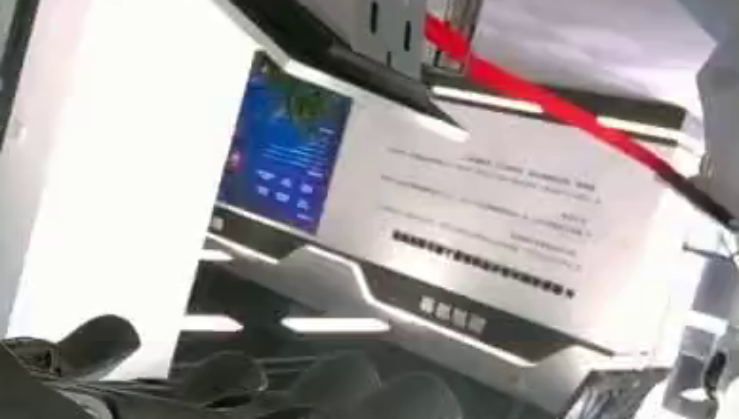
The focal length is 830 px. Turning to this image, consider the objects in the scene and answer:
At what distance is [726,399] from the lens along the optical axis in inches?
63.08

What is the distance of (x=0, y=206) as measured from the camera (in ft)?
10.193

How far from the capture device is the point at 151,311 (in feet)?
11.406

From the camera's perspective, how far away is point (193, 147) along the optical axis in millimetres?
3447
